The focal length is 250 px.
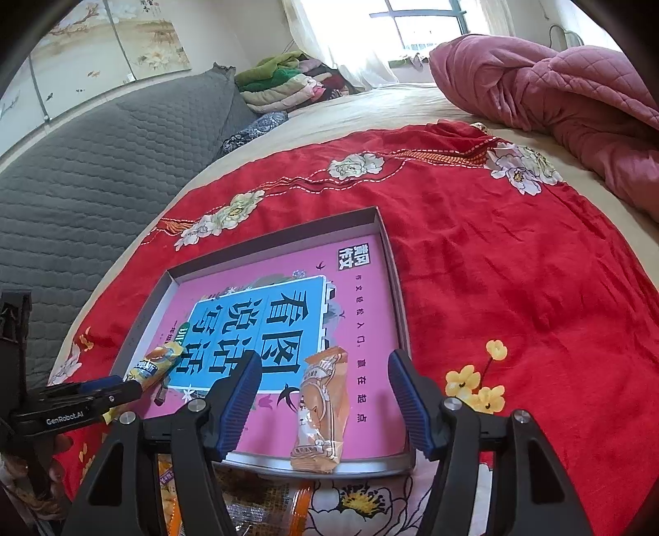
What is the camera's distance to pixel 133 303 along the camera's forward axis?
322 millimetres

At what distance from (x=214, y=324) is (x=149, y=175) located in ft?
2.869

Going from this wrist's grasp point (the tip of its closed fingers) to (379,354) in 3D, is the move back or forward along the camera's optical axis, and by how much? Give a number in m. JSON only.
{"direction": "forward", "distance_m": 0.034}

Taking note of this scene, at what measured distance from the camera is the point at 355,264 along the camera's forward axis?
0.235 m

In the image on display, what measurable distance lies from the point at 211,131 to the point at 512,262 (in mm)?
1406

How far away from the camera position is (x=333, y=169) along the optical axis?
384mm

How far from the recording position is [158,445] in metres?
0.056

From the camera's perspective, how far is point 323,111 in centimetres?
101.3

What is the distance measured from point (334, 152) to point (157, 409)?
1.667ft

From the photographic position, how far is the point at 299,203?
340 mm

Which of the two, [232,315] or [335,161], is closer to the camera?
[232,315]

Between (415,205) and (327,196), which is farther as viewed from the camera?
(327,196)

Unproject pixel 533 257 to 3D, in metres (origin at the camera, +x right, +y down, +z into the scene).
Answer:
(0.181, -0.027, 0.166)

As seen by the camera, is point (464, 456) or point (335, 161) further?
point (335, 161)

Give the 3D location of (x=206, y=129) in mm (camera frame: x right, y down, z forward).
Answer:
(-623, -824, 1011)

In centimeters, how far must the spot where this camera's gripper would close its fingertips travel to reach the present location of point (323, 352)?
2.3

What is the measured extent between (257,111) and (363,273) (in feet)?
5.997

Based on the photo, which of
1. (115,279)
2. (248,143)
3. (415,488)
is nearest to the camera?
(415,488)

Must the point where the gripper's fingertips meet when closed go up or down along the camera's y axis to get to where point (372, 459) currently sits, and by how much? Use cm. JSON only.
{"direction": "down", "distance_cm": 5.8}

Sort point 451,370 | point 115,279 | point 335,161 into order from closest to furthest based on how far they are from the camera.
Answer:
point 451,370 < point 335,161 < point 115,279

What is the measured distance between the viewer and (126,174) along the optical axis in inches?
24.56

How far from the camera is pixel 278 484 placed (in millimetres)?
122

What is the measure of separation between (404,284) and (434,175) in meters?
0.184

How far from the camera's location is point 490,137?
26.5cm

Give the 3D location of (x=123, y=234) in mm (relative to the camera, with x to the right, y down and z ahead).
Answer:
(-666, -176, 618)

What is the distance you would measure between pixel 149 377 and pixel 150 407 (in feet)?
0.111

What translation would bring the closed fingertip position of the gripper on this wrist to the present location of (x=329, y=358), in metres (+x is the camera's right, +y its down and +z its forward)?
(0.001, 0.005, 0.018)
